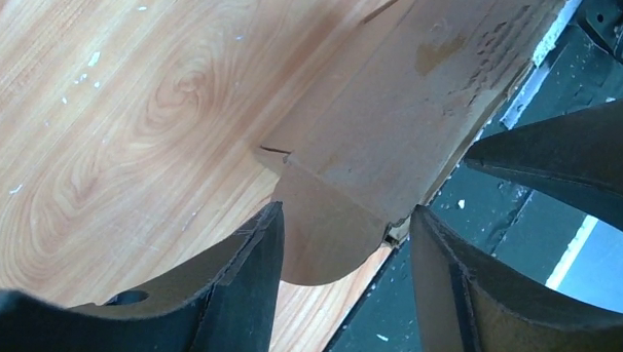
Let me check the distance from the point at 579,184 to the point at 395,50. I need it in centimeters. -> 8.0cm.
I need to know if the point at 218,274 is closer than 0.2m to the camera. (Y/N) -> Y.
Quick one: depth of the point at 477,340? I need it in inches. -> 2.8in.
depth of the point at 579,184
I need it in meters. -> 0.125m.
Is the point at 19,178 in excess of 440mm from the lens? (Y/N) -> N.
